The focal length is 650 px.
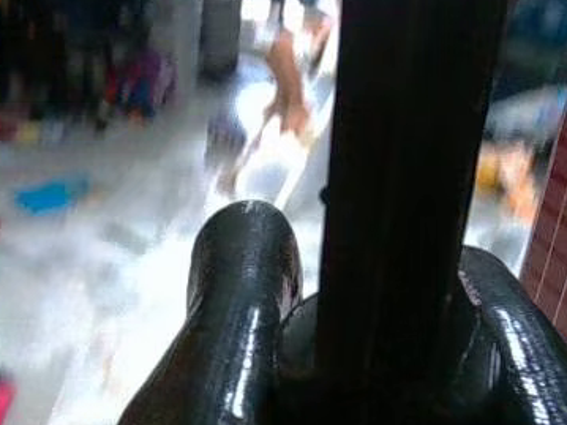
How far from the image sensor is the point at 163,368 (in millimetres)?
66

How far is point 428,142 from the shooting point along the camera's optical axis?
6.0 cm

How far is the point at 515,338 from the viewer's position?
0.222 ft

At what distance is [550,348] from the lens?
0.07 meters

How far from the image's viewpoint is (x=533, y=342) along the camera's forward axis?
67 mm

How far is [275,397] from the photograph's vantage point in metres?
0.06

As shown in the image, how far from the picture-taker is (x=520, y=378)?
6.3 cm

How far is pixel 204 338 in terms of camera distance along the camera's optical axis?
67 millimetres

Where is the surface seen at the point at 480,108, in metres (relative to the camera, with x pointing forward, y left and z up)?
(0.059, -0.018, 0.010)

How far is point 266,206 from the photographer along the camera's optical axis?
10.0 cm
